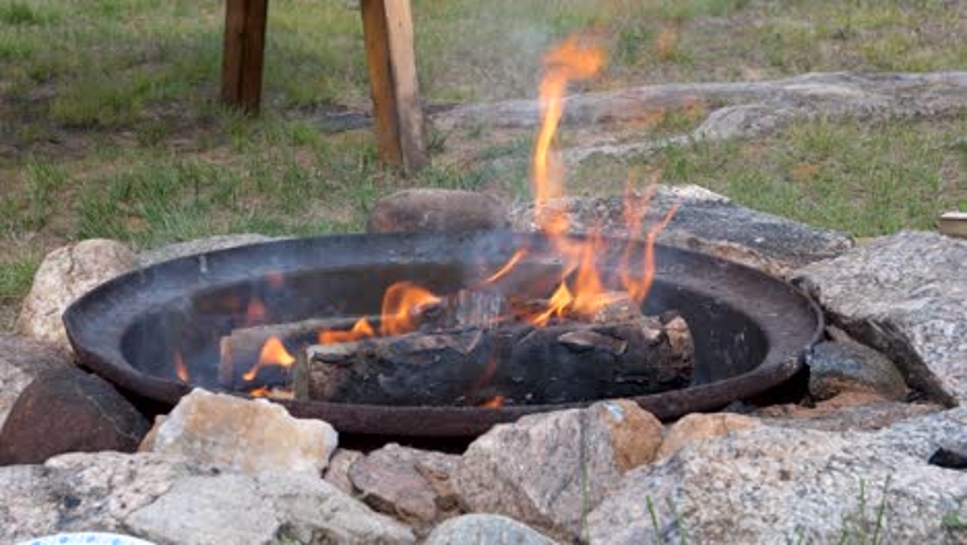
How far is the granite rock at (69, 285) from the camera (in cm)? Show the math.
Endpoints: (107, 238), (31, 337)
Physical size ≈ 31.5 cm
Size in pixels = √((107 − 31)² + (337 − 238)²) = 125 px
Focal length ≈ 1520 px
Distance = focal length × physical size ÷ size in pixels = 1520 × 31.5 ÷ 125 = 383.0 cm
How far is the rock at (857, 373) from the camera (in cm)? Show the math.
Endpoints: (807, 383), (906, 384)
Physical size ≈ 21.1 cm
Size in pixels = √((906 − 807)² + (384 − 383)²) = 99 px
Distance = focal length × physical size ÷ size in pixels = 1520 × 21.1 ÷ 99 = 324.0 cm
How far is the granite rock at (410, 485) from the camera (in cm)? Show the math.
Endpoints: (348, 478), (452, 478)
Physical size ≈ 18.7 cm
Size in pixels = 452 − 348 = 104 px
Distance = focal length × physical size ÷ size in pixels = 1520 × 18.7 ÷ 104 = 273.3 cm
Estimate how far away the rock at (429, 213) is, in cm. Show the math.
Endpoints: (369, 213), (506, 209)
Physical size ≈ 38.9 cm
Size in pixels = √((506 − 369)² + (213 − 209)²) = 137 px
Distance = focal length × physical size ÷ size in pixels = 1520 × 38.9 ÷ 137 = 431.6 cm
